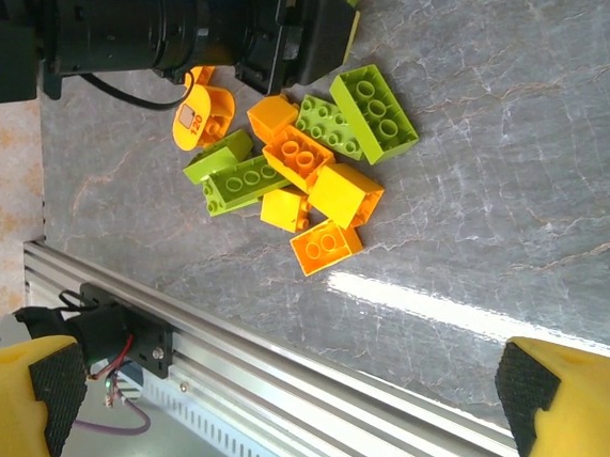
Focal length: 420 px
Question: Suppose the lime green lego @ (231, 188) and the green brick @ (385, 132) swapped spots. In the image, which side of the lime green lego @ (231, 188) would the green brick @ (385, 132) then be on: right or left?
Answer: left

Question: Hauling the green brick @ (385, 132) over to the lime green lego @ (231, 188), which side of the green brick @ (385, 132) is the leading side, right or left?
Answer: left

